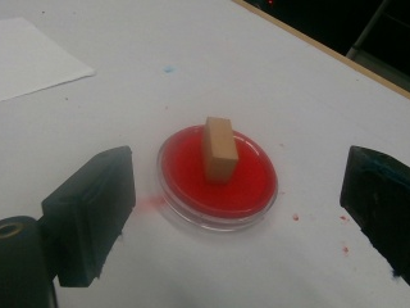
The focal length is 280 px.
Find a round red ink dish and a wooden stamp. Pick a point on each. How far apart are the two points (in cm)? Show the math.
Round red ink dish: at (183, 191), depth: about 15.7 cm
Wooden stamp: at (220, 149), depth: about 15.5 cm
Gap across the image: about 3.2 cm
Depth gap = 15.7 - 15.5 = 0.2 cm
Total distance = sqrt(gap across the image^2 + depth gap^2) = sqrt(3.2^2 + 0.2^2) = 3.2 cm
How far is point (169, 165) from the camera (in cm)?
16.8
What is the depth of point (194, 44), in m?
0.326
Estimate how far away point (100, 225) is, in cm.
7.2
